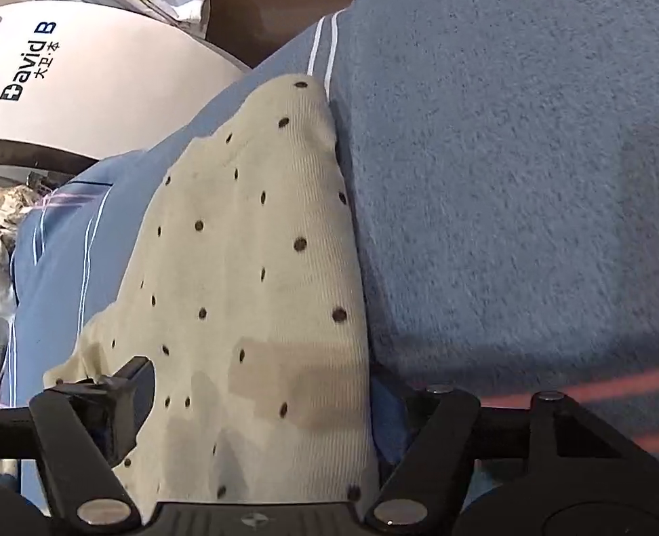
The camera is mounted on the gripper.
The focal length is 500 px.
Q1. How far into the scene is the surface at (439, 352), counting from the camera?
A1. 4.9 in

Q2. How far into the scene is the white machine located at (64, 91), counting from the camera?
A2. 27.7 in

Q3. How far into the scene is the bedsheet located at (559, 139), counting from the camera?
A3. 4.2 in

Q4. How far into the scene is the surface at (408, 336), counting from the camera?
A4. 5.2 in

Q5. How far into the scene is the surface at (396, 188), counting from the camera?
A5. 5.8 in

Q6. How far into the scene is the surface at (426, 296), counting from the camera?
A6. 5.2 in

